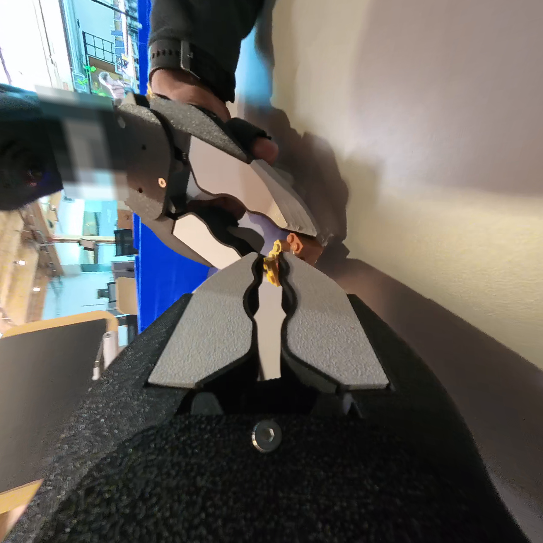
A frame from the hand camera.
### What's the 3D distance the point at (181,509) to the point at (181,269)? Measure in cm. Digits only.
35

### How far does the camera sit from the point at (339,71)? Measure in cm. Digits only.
15

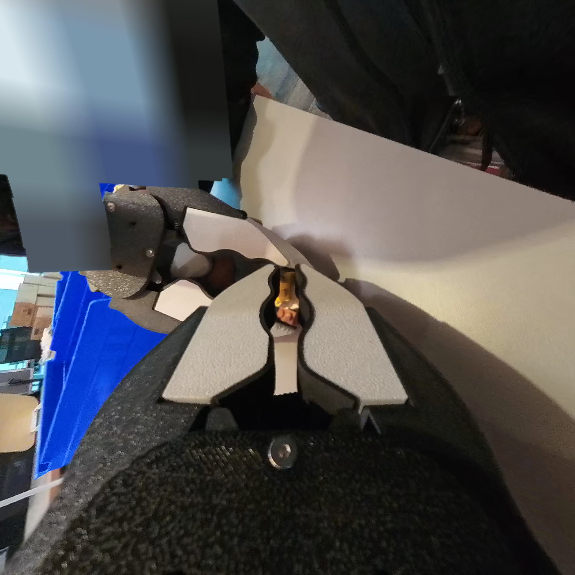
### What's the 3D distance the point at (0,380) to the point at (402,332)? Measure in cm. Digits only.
333

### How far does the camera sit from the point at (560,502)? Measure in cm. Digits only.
9

